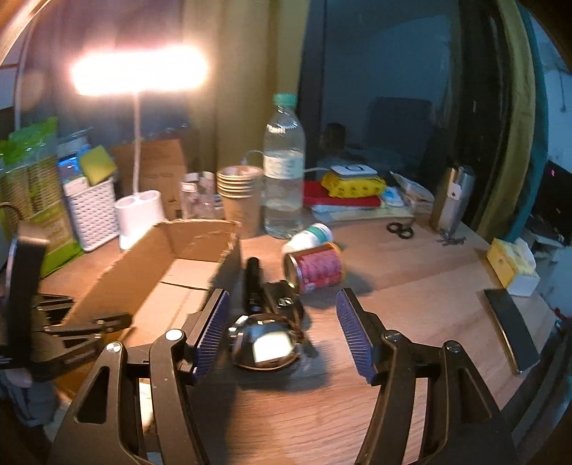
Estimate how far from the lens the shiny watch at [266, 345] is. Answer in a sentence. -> The camera is 182 millimetres from the shiny watch at [266, 345].
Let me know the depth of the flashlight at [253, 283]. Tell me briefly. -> Close to 263 millimetres.
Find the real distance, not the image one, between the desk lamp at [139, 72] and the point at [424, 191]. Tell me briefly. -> roughly 611 millimetres
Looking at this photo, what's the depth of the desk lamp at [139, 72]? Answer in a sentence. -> It's about 156 millimetres away.
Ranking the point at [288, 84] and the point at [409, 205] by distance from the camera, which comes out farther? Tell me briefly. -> Probably the point at [409, 205].
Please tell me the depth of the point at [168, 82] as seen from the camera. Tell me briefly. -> Maybe 336 millimetres.
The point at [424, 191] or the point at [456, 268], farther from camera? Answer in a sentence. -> The farther one is the point at [424, 191].
